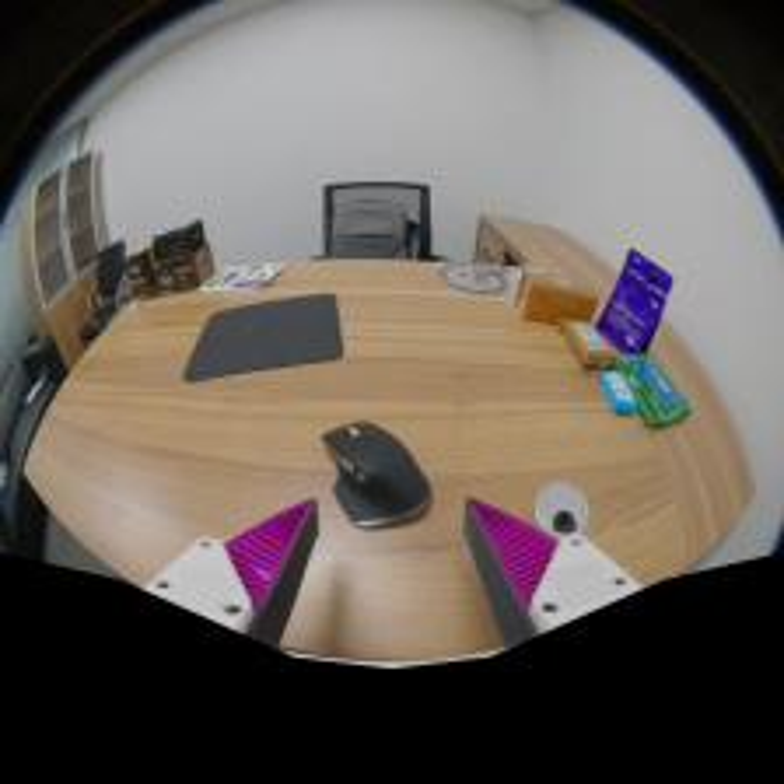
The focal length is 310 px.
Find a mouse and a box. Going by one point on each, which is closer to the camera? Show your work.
Mouse: pixel (379, 484), depth ~ 24.8 cm
Box: pixel (544, 299), depth ~ 48.7 cm
Depths: 24.8 < 48.7
Answer: mouse
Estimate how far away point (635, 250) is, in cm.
38.8
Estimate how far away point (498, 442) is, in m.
0.33
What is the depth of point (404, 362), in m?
0.42
